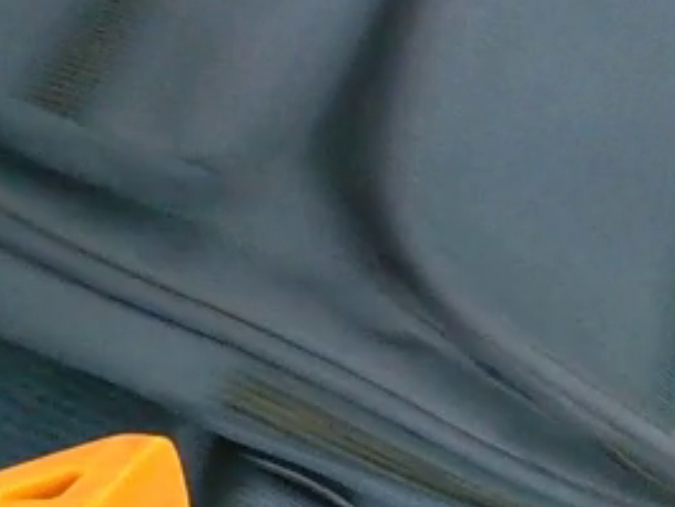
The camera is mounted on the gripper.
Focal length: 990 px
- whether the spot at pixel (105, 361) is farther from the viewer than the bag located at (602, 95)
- no
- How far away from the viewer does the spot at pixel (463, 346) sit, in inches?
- The camera is 7.8in from the spot at pixel (463, 346).
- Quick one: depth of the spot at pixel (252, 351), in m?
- 0.182m from the camera.
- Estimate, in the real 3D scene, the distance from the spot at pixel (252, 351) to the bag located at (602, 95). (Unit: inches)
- approx 4.1in
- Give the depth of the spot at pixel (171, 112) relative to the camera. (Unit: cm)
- Estimated at 18.3cm.
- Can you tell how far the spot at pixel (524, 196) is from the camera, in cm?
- Depth: 20.9cm.
